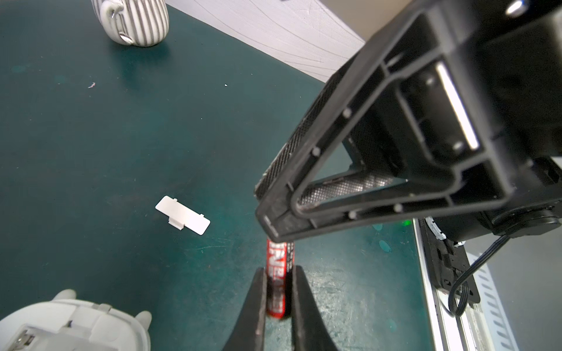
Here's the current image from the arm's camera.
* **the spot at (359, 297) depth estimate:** 22.7 centimetres
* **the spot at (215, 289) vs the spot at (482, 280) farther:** the spot at (482, 280)
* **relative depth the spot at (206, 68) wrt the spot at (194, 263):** 17.0 centimetres
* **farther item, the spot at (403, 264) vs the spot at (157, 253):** the spot at (403, 264)
